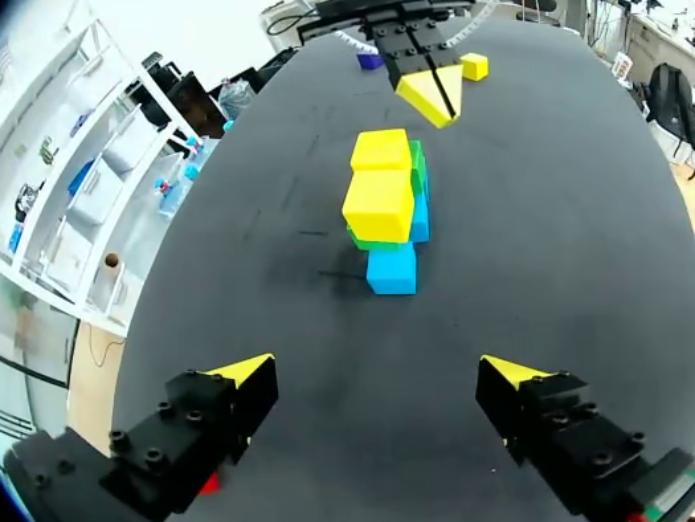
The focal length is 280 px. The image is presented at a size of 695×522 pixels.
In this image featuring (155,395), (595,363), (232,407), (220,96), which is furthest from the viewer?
(220,96)

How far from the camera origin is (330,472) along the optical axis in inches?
6.36

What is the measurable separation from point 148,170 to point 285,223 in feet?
6.068

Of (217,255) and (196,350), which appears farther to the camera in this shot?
(217,255)

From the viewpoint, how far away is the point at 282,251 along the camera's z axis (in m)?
0.260

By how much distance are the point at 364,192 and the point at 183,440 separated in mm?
134

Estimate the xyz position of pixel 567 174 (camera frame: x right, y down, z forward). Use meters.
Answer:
(0.210, -0.085, 0.198)

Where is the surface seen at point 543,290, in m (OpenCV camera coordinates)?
(0.144, 0.023, 0.168)

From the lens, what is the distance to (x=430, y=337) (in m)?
0.185

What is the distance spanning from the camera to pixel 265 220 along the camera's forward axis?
0.941 ft

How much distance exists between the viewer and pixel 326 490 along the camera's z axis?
155 millimetres

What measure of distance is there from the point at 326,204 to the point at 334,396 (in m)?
0.174

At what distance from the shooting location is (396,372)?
18.1 centimetres

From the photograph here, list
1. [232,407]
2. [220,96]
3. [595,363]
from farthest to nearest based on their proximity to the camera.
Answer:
[220,96] → [595,363] → [232,407]

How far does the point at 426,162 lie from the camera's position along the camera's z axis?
253mm

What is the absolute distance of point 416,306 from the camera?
0.649 ft

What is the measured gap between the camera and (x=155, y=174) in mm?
1412

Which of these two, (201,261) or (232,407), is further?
(201,261)

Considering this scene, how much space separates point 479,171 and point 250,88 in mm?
2084

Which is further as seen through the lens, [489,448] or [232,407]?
[489,448]

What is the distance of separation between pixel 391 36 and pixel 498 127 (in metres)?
0.175

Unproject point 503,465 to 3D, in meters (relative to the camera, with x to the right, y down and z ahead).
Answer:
(0.099, 0.138, 0.126)

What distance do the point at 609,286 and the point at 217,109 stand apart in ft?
7.389
